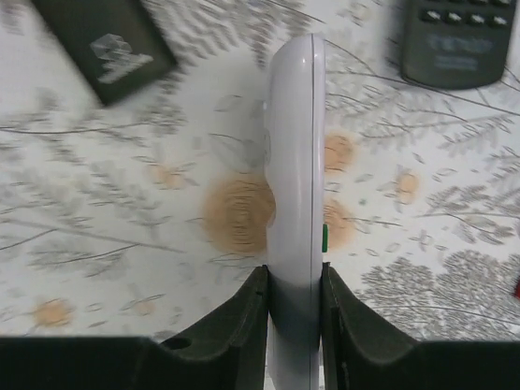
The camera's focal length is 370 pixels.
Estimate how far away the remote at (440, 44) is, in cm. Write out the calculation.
Real span ≈ 4.5 cm
Edge pixels: (402, 44), (508, 44)
Span in pixels = 508 − 402 = 106 px
Depth = focal length × real span ÷ span in pixels = 370 × 4.5 ÷ 106 = 15.7 cm
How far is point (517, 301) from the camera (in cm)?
23.3
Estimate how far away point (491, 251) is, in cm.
21.7
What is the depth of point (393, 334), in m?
0.081
